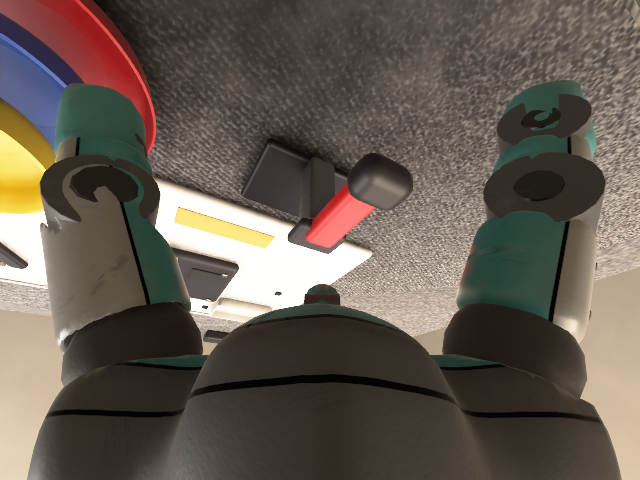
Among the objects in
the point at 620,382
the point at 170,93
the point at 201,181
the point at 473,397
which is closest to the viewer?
the point at 473,397

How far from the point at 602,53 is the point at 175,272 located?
358mm

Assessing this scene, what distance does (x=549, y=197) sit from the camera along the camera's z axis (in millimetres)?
64

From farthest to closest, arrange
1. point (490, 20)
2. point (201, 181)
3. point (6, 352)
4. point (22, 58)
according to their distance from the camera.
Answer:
1. point (6, 352)
2. point (201, 181)
3. point (490, 20)
4. point (22, 58)

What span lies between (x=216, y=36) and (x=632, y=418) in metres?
2.278

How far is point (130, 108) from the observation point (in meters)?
0.088

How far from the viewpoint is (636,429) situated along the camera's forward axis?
1.394m

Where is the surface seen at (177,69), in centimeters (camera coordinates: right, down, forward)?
(-12.6, -15.0, 25.1)

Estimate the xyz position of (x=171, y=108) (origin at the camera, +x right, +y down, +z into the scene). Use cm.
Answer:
(-14.7, -13.0, 28.1)

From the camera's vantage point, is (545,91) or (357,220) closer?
(545,91)

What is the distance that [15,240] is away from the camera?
0.455m

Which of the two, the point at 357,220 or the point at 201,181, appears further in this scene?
the point at 201,181

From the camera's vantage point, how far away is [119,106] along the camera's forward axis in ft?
0.279

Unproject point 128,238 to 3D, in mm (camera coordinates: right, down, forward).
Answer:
(-42, 0, 62)

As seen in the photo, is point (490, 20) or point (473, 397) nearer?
point (473, 397)

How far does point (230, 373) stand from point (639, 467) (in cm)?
228.6

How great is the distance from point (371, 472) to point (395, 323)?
2.890 ft

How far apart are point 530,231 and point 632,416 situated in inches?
87.09

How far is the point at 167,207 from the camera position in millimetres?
383

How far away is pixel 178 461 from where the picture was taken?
0.030 metres

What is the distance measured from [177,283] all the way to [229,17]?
24.0 centimetres

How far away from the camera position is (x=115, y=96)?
0.281 ft

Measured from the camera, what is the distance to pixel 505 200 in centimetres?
6.9
